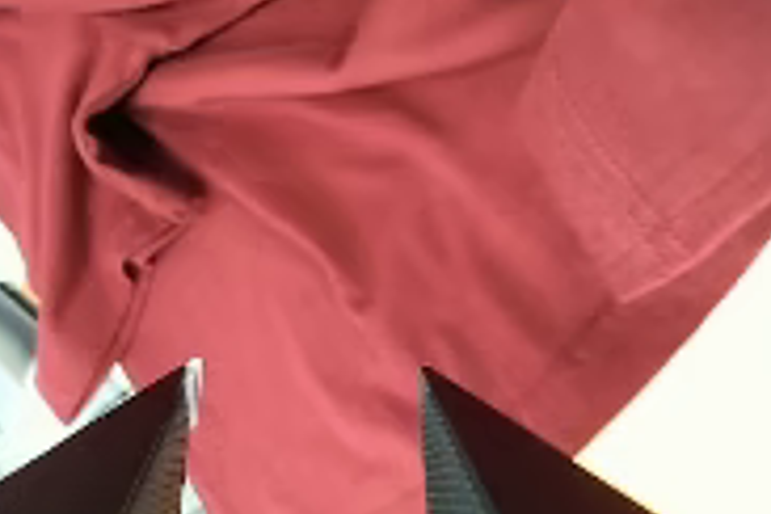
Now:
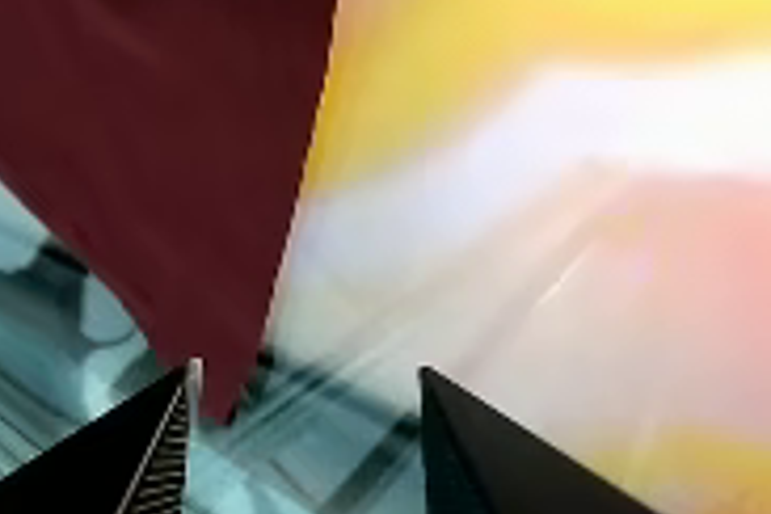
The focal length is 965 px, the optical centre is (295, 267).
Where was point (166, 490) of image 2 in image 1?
on the gripper
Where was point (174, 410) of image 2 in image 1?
on the gripper
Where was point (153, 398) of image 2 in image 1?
on the gripper
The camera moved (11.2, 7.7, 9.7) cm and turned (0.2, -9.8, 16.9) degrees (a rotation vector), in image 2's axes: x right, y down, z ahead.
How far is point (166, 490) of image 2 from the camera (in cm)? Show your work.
Match in image 1: it moves with the camera, so can't triangulate
Depth by eye ~ 17.5 cm
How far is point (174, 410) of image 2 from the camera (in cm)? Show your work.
Match in image 1: it moves with the camera, so can't triangulate
Depth by eye ~ 17.5 cm
